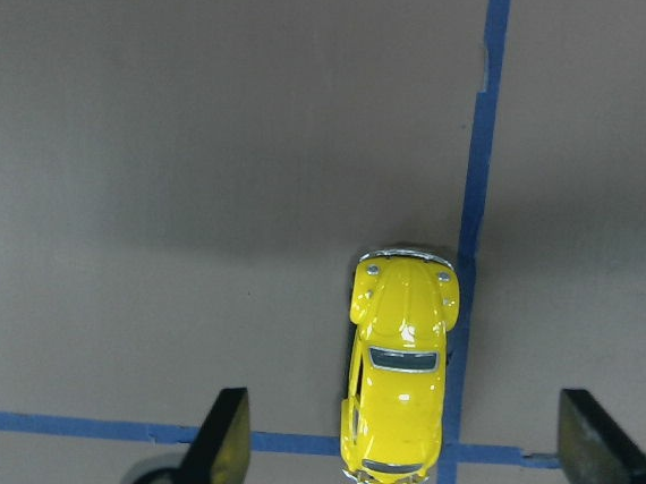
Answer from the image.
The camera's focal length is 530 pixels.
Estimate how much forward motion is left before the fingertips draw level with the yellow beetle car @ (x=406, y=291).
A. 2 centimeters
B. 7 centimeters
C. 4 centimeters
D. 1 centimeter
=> B
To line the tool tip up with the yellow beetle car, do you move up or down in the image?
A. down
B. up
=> B
